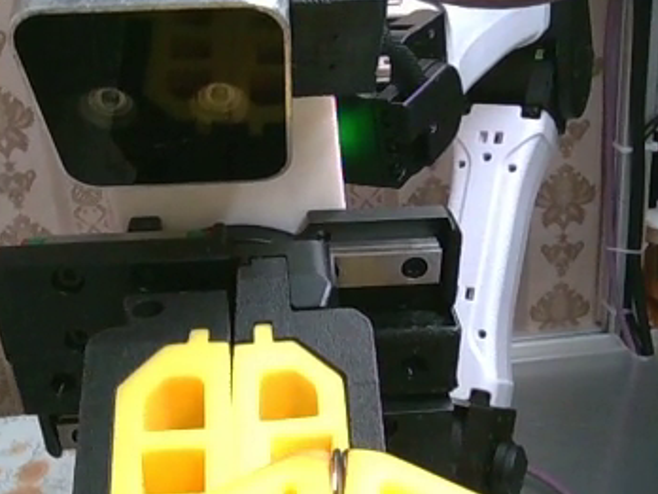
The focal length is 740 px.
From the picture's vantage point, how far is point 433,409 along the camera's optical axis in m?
0.177

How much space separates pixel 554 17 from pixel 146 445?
1.371 ft

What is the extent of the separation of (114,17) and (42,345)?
78 mm

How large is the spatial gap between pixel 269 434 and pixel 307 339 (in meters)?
0.020

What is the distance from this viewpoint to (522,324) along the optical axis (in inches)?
32.92

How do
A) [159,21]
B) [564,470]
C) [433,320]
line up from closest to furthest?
[159,21], [433,320], [564,470]

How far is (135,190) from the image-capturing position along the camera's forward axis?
0.159 meters

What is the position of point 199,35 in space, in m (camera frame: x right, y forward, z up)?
(-0.020, 0.113, 0.033)

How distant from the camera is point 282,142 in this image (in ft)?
0.444

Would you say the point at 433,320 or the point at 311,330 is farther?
the point at 433,320

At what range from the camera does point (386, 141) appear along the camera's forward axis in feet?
0.876

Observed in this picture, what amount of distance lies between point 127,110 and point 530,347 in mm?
734

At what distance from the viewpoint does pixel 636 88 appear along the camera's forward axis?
71.3 cm

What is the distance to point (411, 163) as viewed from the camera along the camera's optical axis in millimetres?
279

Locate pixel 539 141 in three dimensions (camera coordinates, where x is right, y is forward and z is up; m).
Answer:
(0.137, 0.478, 0.069)

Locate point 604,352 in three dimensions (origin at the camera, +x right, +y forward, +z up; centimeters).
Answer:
(29.5, 79.5, -11.3)

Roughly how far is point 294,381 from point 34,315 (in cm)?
5.9

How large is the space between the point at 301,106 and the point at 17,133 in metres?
0.652

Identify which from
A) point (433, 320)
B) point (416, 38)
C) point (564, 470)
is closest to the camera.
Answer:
point (433, 320)

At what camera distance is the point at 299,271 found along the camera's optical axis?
15.0cm

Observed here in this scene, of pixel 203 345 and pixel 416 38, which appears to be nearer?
pixel 203 345

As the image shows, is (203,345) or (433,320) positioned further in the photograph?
(433,320)

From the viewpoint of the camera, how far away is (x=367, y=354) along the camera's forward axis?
0.135 meters
